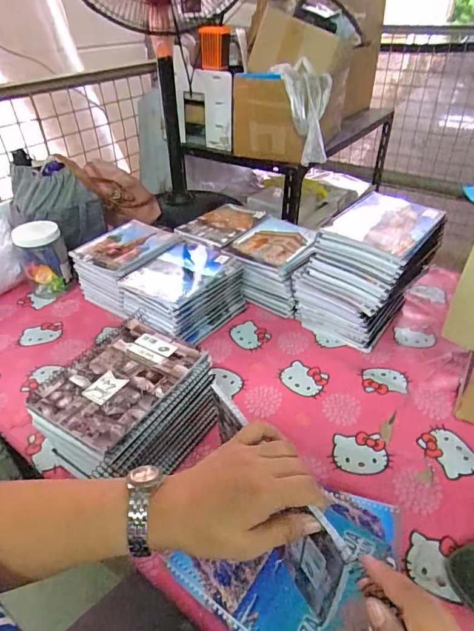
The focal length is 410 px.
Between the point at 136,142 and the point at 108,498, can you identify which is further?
the point at 136,142

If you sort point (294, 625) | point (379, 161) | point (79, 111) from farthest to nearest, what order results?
point (379, 161), point (79, 111), point (294, 625)

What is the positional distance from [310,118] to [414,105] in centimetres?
85.8

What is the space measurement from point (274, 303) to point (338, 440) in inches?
13.00

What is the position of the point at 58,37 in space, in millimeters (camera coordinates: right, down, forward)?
(-671, -1045, 1543)

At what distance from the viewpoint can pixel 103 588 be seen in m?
0.533

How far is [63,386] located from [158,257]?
0.403 metres

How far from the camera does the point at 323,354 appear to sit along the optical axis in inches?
30.95

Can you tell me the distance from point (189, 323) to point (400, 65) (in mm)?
1467

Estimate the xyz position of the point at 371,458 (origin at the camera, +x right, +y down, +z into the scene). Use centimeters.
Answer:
(19.9, 21.0, 60.5)

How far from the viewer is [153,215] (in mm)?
1120

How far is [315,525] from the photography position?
1.037ft

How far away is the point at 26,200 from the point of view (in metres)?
0.975

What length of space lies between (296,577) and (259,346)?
0.454m

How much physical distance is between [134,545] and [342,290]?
1.797ft

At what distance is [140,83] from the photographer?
50.29 inches

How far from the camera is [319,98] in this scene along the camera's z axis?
3.471 ft

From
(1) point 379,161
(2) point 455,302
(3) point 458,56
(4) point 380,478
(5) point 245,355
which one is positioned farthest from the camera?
(1) point 379,161

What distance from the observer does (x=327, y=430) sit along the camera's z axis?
646 mm

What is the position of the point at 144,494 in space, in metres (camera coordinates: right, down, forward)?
(-0.071, 0.138, 0.317)

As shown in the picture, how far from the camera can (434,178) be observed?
68.83 inches

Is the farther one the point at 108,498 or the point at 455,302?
the point at 455,302

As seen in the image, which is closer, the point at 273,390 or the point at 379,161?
the point at 273,390
